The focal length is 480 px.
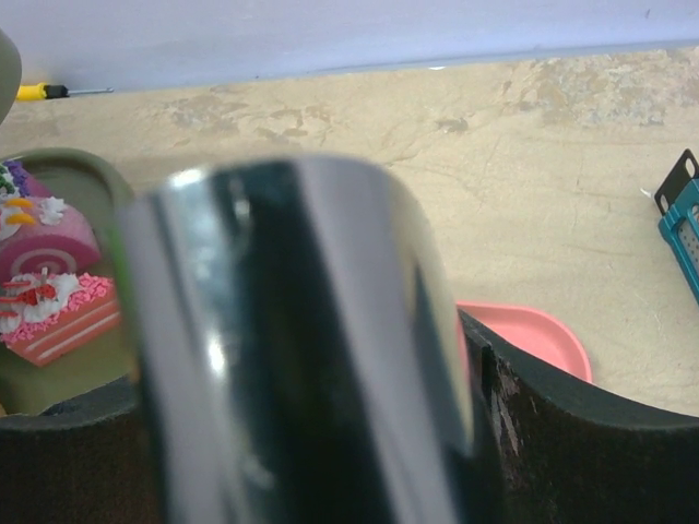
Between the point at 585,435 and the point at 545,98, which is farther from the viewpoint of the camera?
the point at 545,98

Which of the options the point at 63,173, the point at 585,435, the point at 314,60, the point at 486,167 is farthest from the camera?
the point at 314,60

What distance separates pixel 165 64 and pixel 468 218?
1.017 feet

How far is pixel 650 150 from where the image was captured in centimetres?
31.6

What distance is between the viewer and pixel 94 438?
0.065 meters

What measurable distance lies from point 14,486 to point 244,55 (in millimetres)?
425

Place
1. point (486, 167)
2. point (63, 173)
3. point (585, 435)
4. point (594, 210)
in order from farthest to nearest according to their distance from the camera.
point (63, 173) > point (486, 167) > point (594, 210) > point (585, 435)

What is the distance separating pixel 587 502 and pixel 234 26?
428mm

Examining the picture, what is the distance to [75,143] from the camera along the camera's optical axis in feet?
1.250

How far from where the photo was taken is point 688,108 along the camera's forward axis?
0.333m

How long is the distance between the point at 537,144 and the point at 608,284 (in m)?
0.115

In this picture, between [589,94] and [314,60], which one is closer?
[589,94]

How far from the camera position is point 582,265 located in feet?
0.902

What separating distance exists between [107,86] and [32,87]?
0.066 meters

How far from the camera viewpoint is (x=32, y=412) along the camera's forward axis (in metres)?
0.257

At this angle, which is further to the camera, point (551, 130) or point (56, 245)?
point (551, 130)

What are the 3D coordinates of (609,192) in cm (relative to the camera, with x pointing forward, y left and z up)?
(30.1, -16.7, 4.4)

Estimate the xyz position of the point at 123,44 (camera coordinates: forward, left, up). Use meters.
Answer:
(0.413, 0.196, 0.189)

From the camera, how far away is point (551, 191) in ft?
1.005

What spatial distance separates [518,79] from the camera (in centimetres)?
36.7

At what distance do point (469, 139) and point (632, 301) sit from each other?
15.3 cm

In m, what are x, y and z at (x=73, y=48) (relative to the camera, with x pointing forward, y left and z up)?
(0.417, 0.242, 0.188)

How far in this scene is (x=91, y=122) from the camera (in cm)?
39.3
